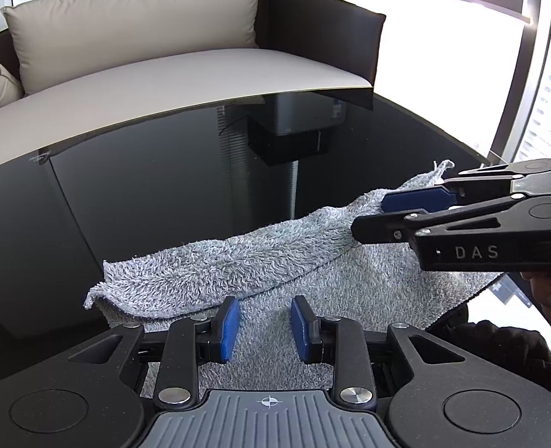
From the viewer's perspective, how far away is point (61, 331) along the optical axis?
0.152 m

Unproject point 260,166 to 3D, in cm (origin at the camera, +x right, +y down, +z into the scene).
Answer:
(-1.4, -5.5, 29.1)

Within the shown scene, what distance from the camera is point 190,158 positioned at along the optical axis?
0.300 meters

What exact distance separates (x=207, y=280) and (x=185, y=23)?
1060 millimetres

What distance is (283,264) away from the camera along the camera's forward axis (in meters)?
0.173

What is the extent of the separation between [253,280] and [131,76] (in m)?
0.783

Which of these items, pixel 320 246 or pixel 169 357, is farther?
pixel 320 246

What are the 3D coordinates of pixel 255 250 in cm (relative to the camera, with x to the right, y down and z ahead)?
(-1.1, 1.5, 17.9)

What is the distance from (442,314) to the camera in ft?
0.528

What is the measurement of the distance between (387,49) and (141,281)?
1.584m

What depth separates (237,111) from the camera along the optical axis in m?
0.394

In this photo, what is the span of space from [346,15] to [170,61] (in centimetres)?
54.9

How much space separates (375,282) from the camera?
0.559ft

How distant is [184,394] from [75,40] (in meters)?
1.137

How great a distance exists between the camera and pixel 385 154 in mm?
322

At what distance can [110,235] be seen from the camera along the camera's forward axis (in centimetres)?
21.6

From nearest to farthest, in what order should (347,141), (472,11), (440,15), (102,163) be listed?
(102,163)
(347,141)
(472,11)
(440,15)

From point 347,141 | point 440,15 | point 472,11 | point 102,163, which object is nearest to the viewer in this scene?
point 102,163

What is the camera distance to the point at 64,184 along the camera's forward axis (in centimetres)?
27.0

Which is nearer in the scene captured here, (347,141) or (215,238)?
(215,238)

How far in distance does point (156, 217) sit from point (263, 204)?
0.283 ft

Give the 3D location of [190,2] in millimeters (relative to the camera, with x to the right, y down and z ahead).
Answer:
(-288, -770, 840)

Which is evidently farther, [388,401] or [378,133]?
[378,133]
